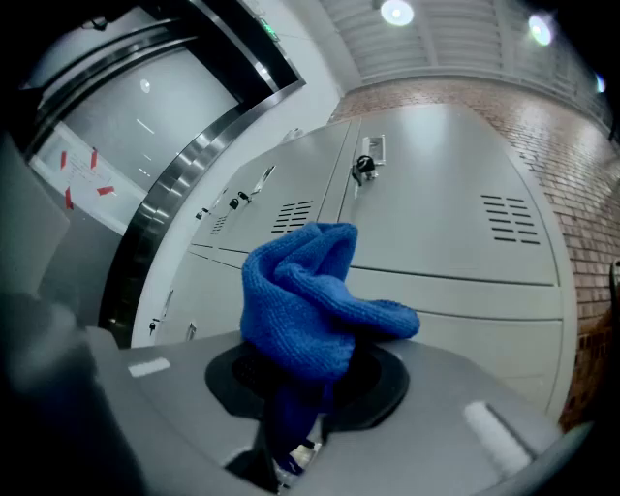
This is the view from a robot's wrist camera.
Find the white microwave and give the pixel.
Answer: I can't tell, because I don't see any white microwave.
